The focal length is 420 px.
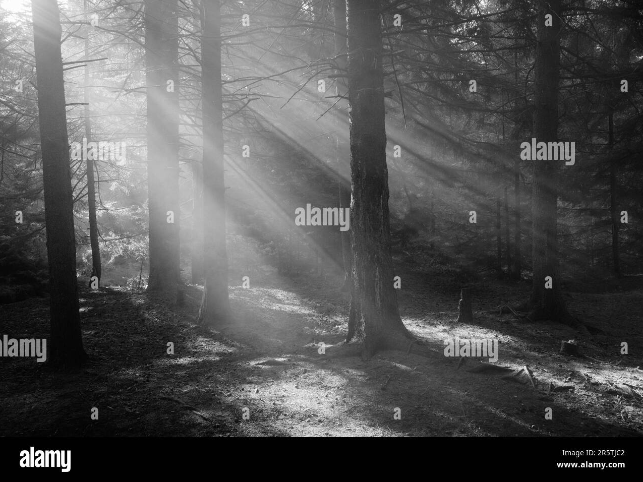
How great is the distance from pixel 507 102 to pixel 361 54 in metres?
4.85

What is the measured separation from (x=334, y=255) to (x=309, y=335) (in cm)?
888

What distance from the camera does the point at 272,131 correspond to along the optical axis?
15550 millimetres

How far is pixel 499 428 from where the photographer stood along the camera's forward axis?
479 centimetres

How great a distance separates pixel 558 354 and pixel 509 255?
36.8ft

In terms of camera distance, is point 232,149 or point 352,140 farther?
point 232,149

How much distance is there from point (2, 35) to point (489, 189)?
61.9 feet

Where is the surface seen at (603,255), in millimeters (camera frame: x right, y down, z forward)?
(13896, 732, 20805)

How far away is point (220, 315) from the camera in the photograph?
10.6 meters

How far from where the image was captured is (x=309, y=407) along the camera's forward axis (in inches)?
219

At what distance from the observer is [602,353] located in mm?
8670

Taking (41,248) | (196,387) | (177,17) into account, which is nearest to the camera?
(196,387)

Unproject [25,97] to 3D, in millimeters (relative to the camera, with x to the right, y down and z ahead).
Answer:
(-9963, -4845, 14259)

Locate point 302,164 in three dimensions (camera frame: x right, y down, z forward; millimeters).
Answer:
(-752, -3010, 16564)

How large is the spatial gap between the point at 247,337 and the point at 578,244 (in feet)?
72.4

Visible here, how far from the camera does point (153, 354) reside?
862 centimetres

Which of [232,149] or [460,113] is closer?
[460,113]

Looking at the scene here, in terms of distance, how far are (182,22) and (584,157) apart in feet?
55.1

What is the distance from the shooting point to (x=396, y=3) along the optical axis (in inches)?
271

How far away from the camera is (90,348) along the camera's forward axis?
8.70m

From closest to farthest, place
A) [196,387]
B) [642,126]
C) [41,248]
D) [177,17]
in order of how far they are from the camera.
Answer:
[196,387]
[177,17]
[642,126]
[41,248]

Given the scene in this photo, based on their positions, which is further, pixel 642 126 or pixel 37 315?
pixel 642 126

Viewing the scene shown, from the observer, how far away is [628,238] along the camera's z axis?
69.1ft
